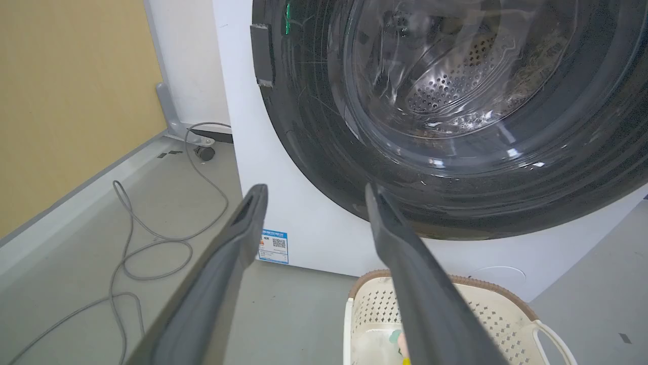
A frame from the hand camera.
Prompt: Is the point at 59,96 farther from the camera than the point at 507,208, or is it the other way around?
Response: The point at 59,96

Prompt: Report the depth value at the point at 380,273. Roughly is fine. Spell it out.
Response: Forty-one centimetres

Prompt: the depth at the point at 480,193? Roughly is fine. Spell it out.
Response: Thirty-four centimetres

